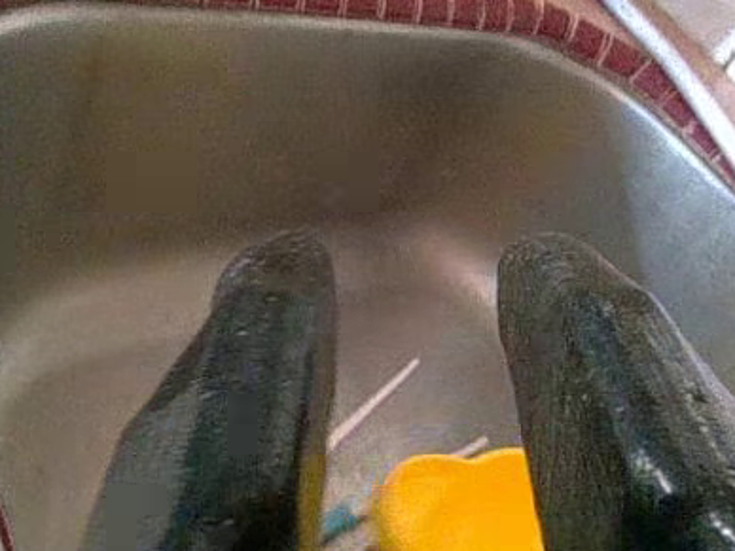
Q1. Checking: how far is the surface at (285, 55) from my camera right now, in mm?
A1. Approximately 280 mm.

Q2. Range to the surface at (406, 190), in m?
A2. Approximately 0.394 m.

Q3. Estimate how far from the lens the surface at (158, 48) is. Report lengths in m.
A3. Approximately 0.245 m.

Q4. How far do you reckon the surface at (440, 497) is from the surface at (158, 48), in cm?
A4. Approximately 18.8 cm.

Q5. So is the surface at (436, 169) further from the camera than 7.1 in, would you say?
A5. Yes.

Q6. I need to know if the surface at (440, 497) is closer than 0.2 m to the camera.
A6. No.

